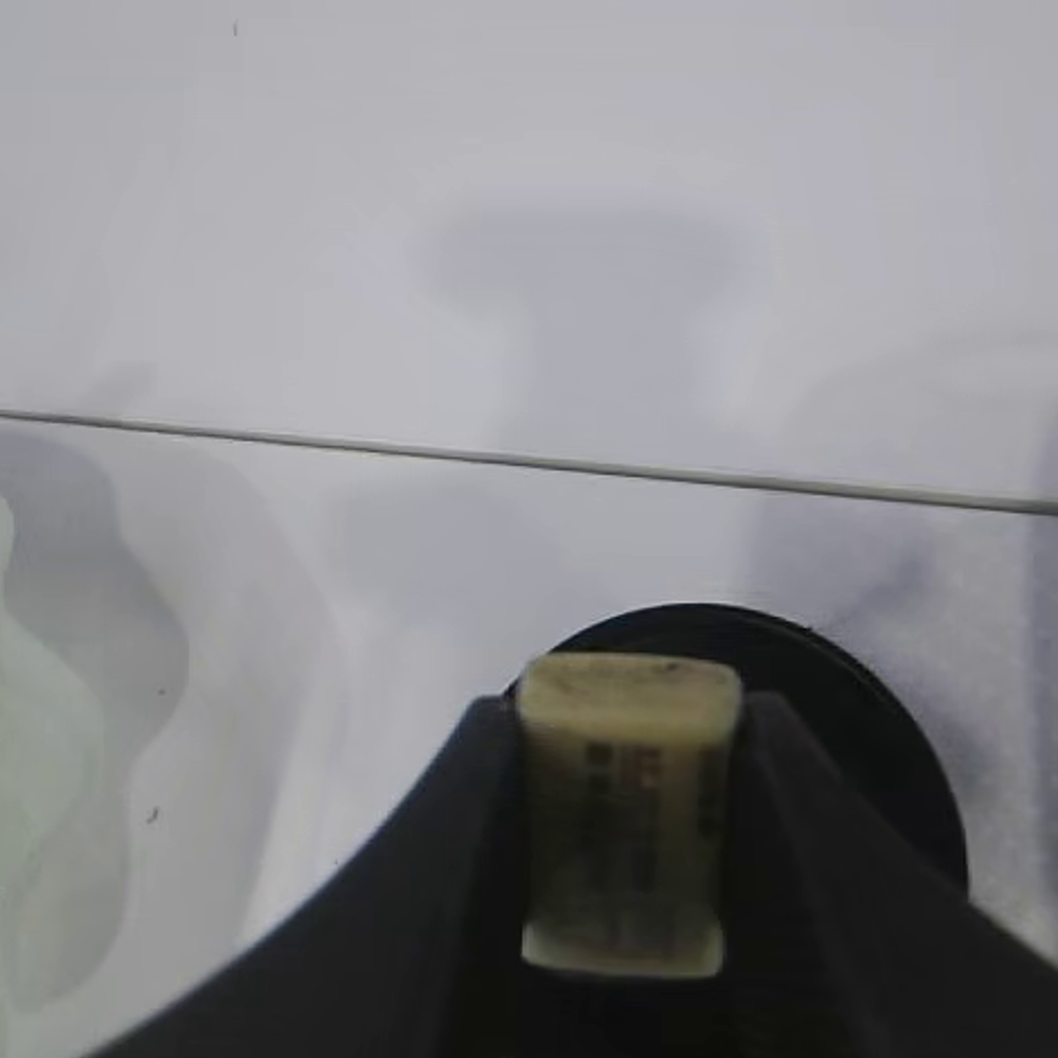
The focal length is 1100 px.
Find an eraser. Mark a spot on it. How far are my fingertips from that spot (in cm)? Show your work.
Where the fingertips would meet: pixel (619, 727), depth ≈ 12.1 cm
Eraser: pixel (626, 809), depth ≈ 10.9 cm
Forward = object depth - fingertip depth = 10.9 - 12.1 = -1.2 cm
Right of the fingertips ≈ 0.1 cm
Down from the fingertips ≈ 0.5 cm
Distance = sqrt(forward^2 + right^2 + down^2) = sqrt((-1.2)^2 + 0.1^2 + 0.5^2) = 1.3 cm
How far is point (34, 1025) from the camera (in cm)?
28.0
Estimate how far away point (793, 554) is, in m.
0.294
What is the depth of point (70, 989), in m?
0.283
